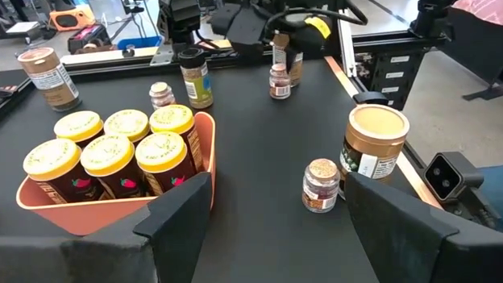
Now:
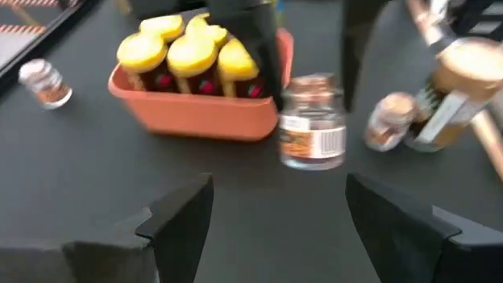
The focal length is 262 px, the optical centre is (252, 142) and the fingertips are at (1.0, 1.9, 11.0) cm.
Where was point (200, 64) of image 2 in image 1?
[118, 161]
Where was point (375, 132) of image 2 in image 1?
[310, 197]
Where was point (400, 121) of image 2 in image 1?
[329, 183]
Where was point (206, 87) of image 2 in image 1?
[128, 183]
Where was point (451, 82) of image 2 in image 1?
[362, 144]
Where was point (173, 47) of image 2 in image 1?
[87, 150]
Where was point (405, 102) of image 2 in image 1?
[329, 166]
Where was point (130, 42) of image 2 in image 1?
[39, 152]
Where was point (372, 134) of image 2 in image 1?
[308, 199]
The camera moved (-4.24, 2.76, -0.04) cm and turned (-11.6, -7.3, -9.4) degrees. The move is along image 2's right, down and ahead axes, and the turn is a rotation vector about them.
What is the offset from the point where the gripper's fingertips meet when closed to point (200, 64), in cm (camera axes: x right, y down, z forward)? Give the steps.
Match in image 1: (118, 161)
Lens distortion: small
With the camera's turn undone = (118, 161) rotated by (11.6, 7.3, 9.4) degrees = (159, 90)
Parallax in x = 159 - 200 = -41 px
Pixels from centre = 159 - 252 = -93 px
Depth = (focal length * move right - pixels from centre * move ahead) / parallax = (262 * (-4.24) - (-93) * (-0.04)) / (-41) = (-1110.88 - 3.72) / (-41) = -1114.6 / (-41) = 27.2 cm
Right of the camera = (x - centre x) * depth / focal length = (200 - 252) * 27.2 / 262 = -5.4 cm
Down from the camera = (y - centre y) * depth / focal length = (64 - 142) * 27.2 / 262 = -8.1 cm
Offset = (right, down, depth) - fingertips = (-5.4, -8.1, 27.2) - (1.0, 1.9, 11.0) = (-6.4, -10.0, 16.2) cm
Would closing now pinch that exact spot? no
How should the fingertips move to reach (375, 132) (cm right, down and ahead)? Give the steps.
Match in image 1: (310, 197)
Lens distortion: small
With the camera's turn undone = (310, 197) rotated by (11.6, 7.3, 9.4) degrees = (339, 156)
Parallax in x = 339 - 375 = -36 px
Pixels from centre = 339 - 252 = 87 px
Depth = (focal length * move right - pixels from centre * move ahead) / parallax = (262 * (-4.24) - 87 * (-0.04)) / (-36) = (-1110.88 - (-3.48)) / (-36) = -1107.4 / (-36) = 30.8 cm
Right of the camera = (x - centre x) * depth / focal length = (375 - 252) * 30.8 / 262 = 14.5 cm
Down from the camera = (y - centre y) * depth / focal length = (132 - 142) * 30.8 / 262 = -1.2 cm
Offset = (right, down, depth) - fingertips = (14.5, -1.2, 30.8) - (1.0, 1.9, 11.0) = (13.5, -3.1, 19.8) cm
Would closing now pinch that exact spot? no
